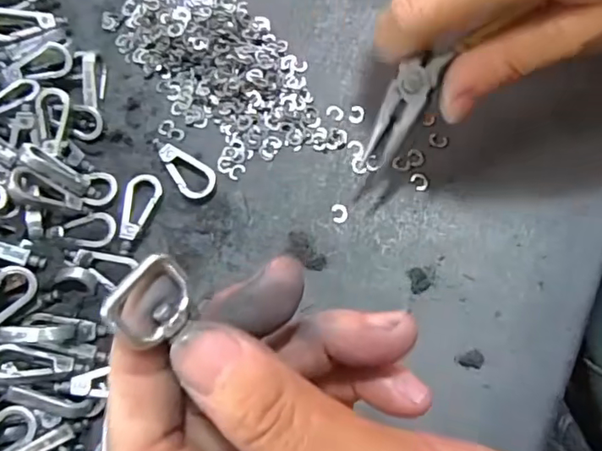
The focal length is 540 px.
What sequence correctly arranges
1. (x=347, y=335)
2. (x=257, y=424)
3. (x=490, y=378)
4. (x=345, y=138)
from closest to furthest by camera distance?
1. (x=257, y=424)
2. (x=347, y=335)
3. (x=490, y=378)
4. (x=345, y=138)

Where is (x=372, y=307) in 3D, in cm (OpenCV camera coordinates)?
(2.9, 3.3, 22.2)

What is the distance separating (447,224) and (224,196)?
98mm

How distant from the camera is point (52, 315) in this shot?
0.742 feet

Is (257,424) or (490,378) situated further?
(490,378)

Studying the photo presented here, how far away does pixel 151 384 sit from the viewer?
0.421 feet

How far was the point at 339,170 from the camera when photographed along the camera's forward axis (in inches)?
9.44

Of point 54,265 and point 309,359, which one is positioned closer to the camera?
point 309,359

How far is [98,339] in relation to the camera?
0.226m

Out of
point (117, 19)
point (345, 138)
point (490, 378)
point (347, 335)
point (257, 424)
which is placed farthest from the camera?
point (117, 19)

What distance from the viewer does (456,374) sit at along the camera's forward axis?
0.691ft

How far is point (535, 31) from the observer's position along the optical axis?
0.580ft

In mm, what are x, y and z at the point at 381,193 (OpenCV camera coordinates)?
(35, -14, 235)

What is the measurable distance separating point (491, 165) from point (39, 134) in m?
0.201

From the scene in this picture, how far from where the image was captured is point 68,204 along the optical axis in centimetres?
23.5

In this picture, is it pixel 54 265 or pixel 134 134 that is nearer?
pixel 54 265

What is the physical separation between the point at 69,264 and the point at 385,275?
0.442 feet

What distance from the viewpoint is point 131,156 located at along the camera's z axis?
0.252 metres

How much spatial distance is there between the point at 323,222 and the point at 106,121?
11.5cm

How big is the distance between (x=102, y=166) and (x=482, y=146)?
17.2 centimetres

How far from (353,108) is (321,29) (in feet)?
0.150

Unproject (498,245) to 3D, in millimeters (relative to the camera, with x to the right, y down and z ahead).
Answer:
(82, 8, 225)

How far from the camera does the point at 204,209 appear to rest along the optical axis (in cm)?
24.2
